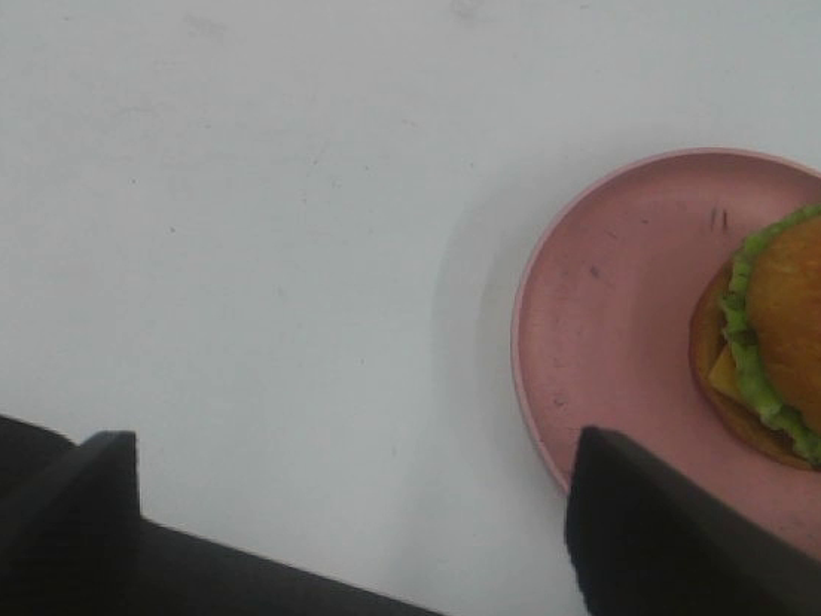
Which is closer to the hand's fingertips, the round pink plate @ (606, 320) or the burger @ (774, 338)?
The burger.
